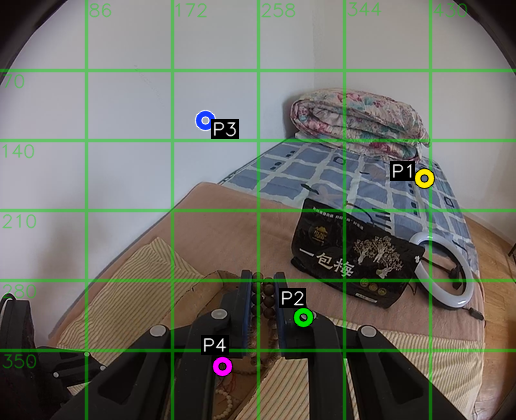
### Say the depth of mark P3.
That's 55.6 cm.

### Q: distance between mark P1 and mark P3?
About 103.9 cm apart.

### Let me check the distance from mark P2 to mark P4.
I'd say 27.0 cm.

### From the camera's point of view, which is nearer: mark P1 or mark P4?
The closer one is mark P4.

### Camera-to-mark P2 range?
7.2 cm.

